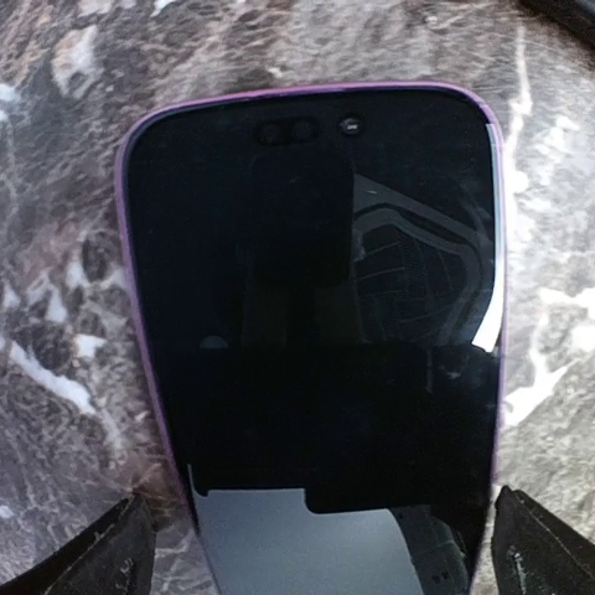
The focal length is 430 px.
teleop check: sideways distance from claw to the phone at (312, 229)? Left: 3 millimeters
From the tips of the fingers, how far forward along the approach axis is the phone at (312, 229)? 13 millimeters
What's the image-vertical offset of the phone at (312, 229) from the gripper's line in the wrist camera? Up: 67 millimeters
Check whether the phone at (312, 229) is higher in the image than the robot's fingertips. Yes
